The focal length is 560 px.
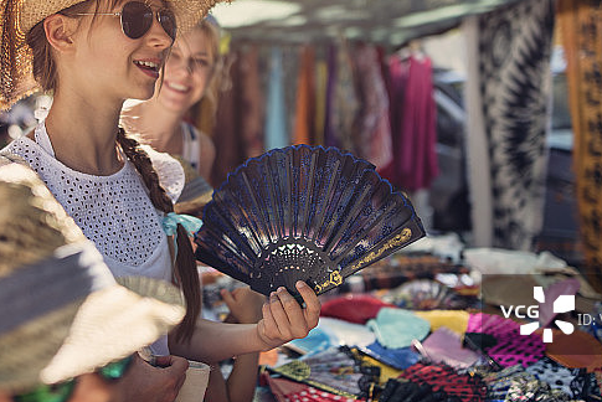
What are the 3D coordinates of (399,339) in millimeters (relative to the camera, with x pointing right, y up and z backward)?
(473, -671, -2822)

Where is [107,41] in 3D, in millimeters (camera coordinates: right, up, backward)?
(-532, 438, -1463)

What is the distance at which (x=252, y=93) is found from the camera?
240 inches

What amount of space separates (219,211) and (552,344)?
5.83 ft

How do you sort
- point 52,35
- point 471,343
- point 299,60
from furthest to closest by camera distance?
1. point 299,60
2. point 471,343
3. point 52,35

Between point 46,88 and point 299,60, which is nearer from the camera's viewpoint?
point 46,88

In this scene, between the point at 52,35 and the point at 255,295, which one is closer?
the point at 52,35

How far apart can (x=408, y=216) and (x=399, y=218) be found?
29 millimetres

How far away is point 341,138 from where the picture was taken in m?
6.27

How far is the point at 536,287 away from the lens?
3.00 meters

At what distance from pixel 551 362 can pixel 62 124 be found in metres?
2.24

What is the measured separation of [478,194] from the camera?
18.3 feet

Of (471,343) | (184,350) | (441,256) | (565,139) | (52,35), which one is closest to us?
(52,35)

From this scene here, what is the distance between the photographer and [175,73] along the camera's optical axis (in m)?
2.82

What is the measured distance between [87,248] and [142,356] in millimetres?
672

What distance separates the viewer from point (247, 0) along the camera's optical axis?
4.75 m

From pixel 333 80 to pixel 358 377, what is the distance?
4.31 metres

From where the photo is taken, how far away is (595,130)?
160 inches

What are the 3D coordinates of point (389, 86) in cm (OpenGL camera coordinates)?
(99, 132, -634)

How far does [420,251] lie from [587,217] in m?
1.22

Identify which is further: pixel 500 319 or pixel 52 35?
pixel 500 319

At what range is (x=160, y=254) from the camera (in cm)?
161

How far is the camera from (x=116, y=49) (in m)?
1.47
